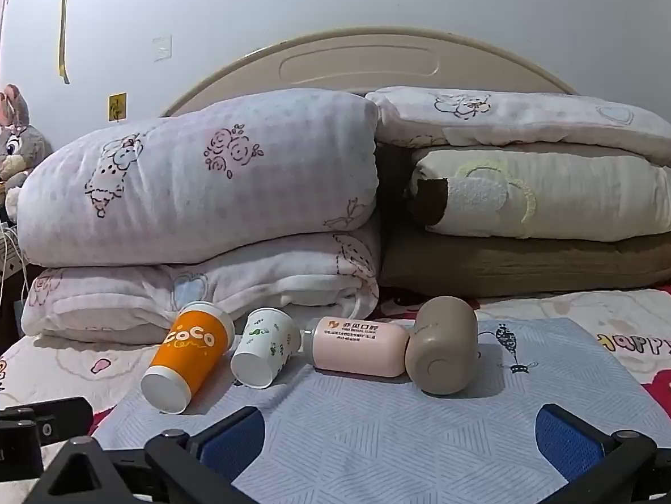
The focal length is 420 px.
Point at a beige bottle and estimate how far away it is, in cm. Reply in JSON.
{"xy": [440, 356], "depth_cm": 41.1}
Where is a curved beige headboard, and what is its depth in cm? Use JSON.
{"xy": [352, 59], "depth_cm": 90.9}
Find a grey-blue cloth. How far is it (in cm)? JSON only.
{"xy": [352, 451], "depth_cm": 36.6}
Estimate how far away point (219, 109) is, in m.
0.529
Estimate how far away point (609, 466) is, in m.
0.074
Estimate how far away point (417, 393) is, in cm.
44.0
